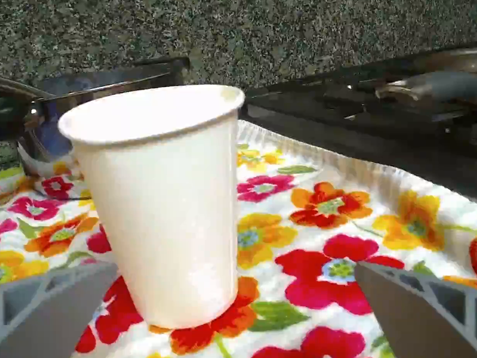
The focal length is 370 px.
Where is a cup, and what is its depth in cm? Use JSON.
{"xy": [154, 150], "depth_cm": 13.6}
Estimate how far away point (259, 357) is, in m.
0.160
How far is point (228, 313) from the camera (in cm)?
19.0
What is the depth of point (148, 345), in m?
0.174
